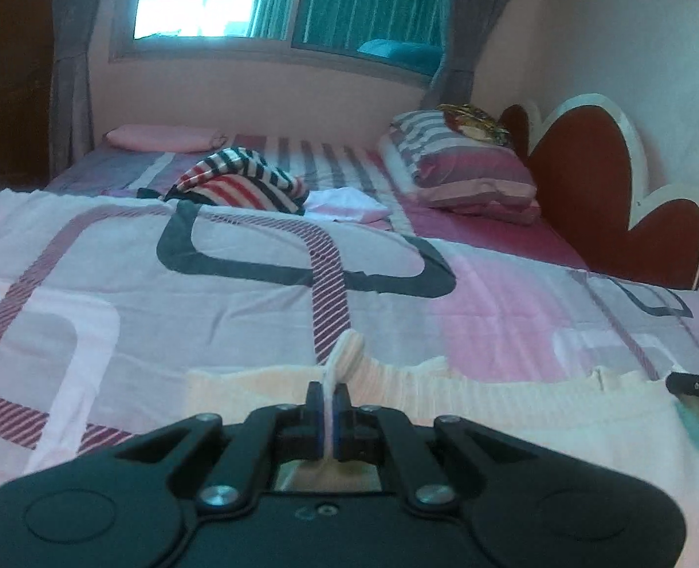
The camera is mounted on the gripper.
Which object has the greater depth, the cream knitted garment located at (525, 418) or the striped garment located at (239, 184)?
striped garment
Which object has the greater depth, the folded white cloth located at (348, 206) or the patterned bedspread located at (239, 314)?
folded white cloth
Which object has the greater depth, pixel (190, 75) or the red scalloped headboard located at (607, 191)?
pixel (190, 75)
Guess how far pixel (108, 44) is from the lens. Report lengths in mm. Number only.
1220
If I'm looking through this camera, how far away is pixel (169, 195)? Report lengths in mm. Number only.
719
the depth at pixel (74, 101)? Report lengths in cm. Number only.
123.0
